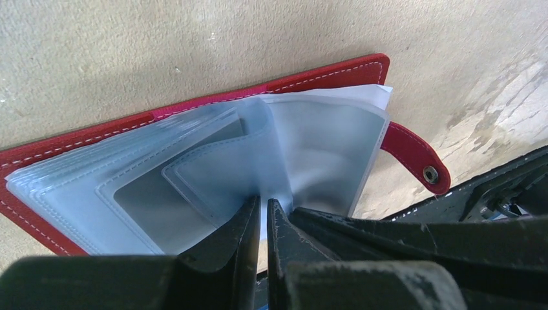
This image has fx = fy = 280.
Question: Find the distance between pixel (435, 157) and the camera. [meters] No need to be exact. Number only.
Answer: 0.14

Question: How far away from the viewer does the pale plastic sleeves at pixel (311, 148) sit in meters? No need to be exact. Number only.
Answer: 0.14

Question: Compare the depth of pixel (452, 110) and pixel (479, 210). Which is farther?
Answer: pixel (479, 210)

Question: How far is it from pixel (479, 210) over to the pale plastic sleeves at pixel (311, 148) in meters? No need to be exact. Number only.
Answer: 0.30

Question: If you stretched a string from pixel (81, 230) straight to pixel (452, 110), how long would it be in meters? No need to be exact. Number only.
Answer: 0.22

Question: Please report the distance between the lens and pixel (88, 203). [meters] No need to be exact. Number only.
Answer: 0.10

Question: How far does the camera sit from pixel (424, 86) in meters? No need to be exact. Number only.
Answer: 0.15

